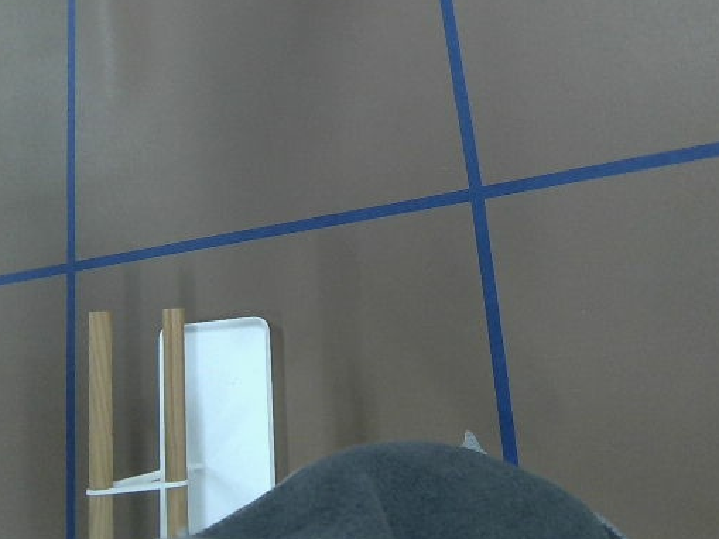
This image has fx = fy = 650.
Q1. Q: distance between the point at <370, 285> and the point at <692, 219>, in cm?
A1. 23.7 centimeters

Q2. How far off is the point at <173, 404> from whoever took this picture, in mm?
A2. 458 millimeters

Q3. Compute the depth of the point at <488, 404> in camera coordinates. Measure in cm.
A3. 48.8 centimeters

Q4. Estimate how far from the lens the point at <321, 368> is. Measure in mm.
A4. 536 millimeters

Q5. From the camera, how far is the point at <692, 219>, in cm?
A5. 46.0 centimeters

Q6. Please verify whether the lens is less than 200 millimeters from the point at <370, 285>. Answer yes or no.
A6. no

